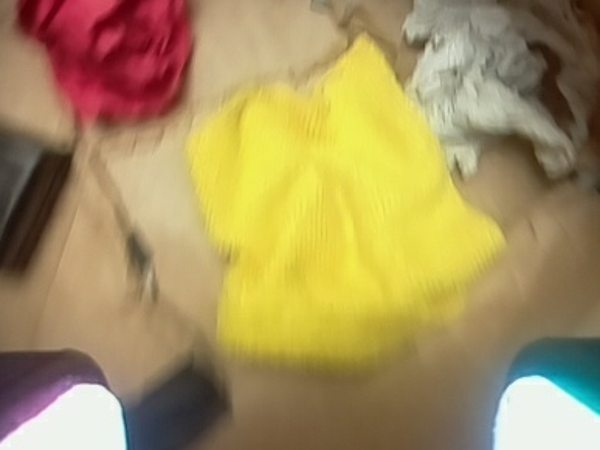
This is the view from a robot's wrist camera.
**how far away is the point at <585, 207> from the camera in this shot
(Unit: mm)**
It's 173 millimeters away.

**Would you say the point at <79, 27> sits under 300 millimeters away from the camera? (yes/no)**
Yes.

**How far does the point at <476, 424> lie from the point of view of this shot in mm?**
That's 185 millimeters.

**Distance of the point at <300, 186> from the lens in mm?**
168 millimeters from the camera.

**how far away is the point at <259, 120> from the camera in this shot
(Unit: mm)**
The camera is 172 millimeters from the point at <259, 120>.

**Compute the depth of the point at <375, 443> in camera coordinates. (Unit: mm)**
It's 185 millimeters away.

